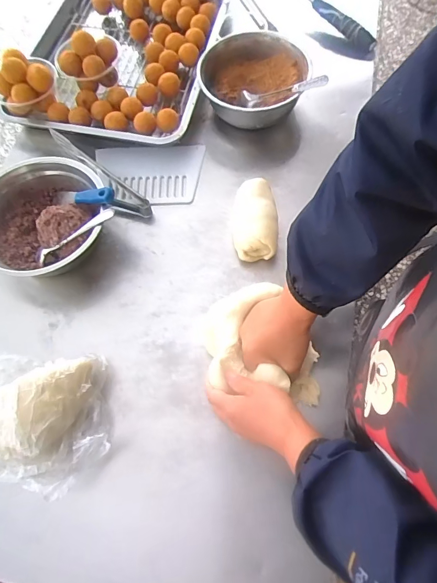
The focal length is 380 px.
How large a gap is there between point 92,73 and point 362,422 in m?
0.674

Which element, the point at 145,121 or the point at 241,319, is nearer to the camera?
the point at 241,319

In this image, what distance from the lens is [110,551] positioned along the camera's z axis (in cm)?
43.1

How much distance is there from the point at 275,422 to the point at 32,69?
0.655 metres

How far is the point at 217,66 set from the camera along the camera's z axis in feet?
2.217

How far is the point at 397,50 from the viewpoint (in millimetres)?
1944

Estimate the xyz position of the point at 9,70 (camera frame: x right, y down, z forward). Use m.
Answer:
(-0.336, -0.354, 0.616)

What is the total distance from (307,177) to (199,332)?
1.049 ft

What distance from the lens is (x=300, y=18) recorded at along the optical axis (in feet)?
2.991

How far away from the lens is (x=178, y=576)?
420mm

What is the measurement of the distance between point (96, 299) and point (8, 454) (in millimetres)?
226

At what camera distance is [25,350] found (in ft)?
1.711

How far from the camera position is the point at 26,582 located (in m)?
0.422

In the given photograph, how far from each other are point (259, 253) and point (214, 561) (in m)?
0.377

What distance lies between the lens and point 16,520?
1.438 ft

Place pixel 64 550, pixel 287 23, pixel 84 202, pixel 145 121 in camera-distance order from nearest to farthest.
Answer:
1. pixel 64 550
2. pixel 84 202
3. pixel 145 121
4. pixel 287 23

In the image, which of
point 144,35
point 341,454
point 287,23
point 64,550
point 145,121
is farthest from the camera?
point 287,23

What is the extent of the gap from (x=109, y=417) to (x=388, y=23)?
2.391 m

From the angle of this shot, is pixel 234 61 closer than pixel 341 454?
No

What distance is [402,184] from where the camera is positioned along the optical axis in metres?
0.298

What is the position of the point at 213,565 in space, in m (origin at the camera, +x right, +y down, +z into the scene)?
(-0.005, 0.301, 0.421)

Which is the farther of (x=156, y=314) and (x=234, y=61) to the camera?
(x=234, y=61)

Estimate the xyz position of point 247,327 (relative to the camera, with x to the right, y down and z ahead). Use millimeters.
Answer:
(34, 43, 462)
